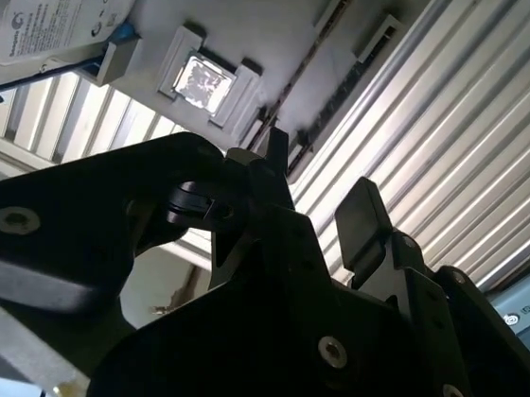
1. I'm curious how wide the square silver processor at [203, 83] is. Report lengths in cm. Just the number.
3.5
2. Tell me how far into the scene the square silver processor at [203, 83] sits, measured from the camera. Report lengths in cm. Just the number.
27.3
